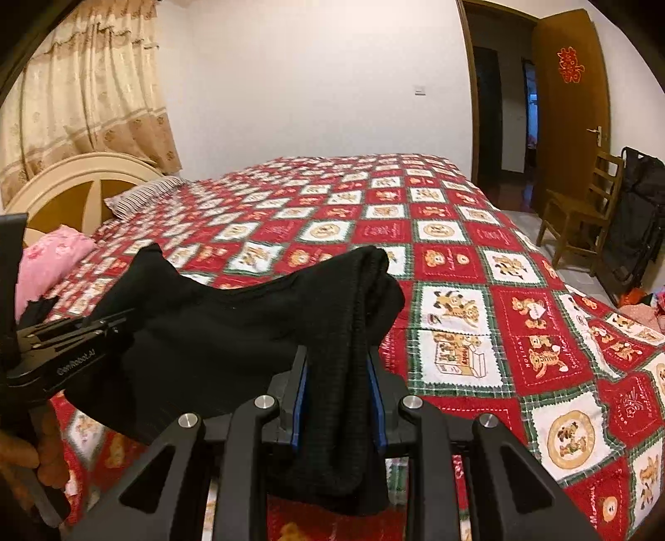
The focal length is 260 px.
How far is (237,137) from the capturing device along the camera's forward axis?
183.0cm

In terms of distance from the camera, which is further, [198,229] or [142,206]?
[142,206]

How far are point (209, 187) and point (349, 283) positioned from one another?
1241 mm

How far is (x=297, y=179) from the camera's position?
0.813m

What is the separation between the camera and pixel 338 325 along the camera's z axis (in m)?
0.108

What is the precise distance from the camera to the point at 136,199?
1141 millimetres

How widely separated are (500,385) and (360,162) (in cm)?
103.0

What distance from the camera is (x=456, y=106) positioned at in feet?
4.994

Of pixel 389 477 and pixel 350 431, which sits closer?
pixel 350 431

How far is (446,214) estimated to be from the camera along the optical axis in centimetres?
44.8

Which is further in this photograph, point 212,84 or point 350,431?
point 212,84

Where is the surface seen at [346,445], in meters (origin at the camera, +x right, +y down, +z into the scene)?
(0.004, 0.054, 0.075)

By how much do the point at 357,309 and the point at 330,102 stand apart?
2.134 meters

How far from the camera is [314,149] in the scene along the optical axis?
1890 millimetres

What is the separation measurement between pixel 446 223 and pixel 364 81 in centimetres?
187.0

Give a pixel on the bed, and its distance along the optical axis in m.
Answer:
(478,258), 0.318 m

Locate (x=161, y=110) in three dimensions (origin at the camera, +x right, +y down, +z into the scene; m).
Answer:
(-1.409, -1.425, 1.338)

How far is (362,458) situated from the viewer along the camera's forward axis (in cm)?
7.0
